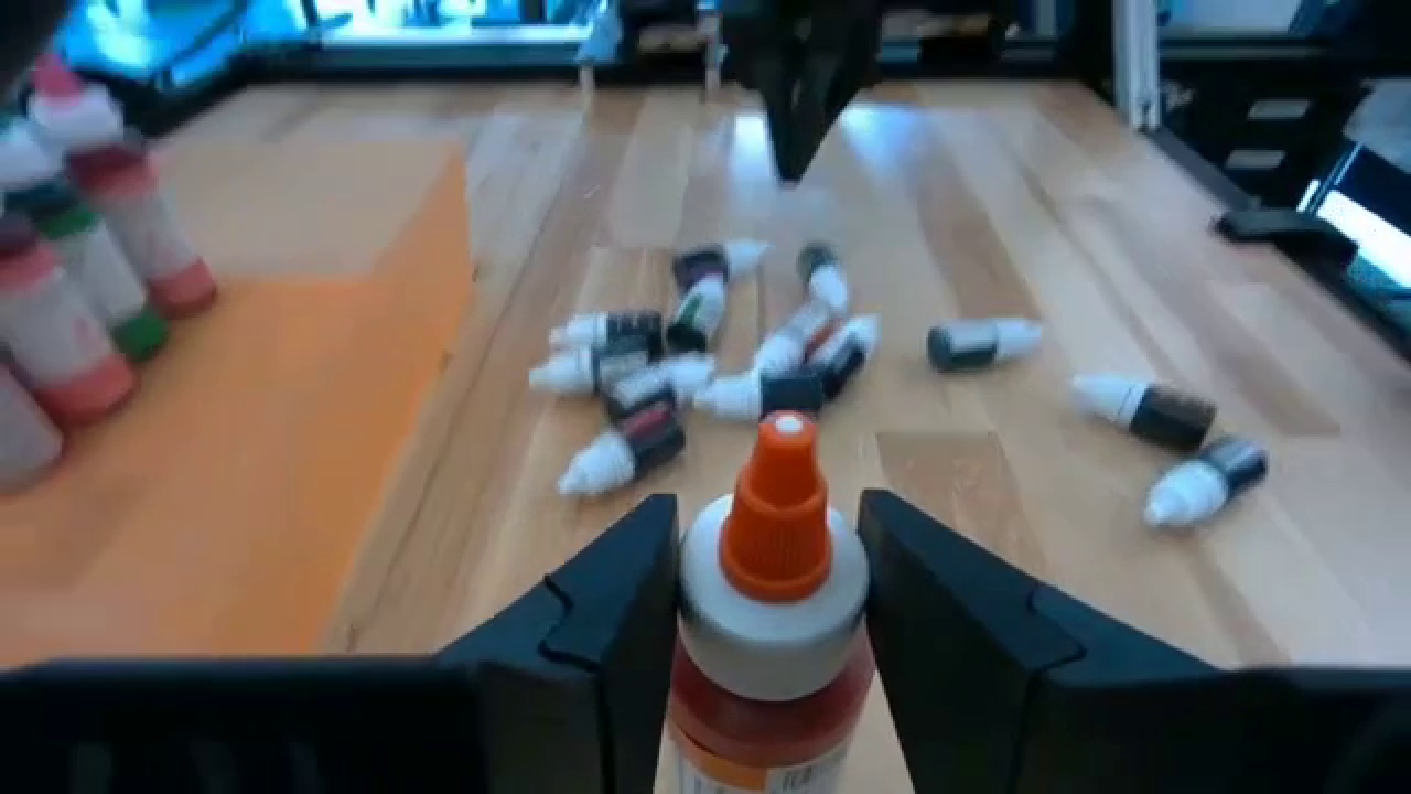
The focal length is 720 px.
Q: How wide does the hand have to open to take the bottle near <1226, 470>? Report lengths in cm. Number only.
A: 1.7
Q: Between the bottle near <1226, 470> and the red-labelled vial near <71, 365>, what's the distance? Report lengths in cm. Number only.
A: 41.5
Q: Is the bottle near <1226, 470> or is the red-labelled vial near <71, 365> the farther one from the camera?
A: red-labelled vial
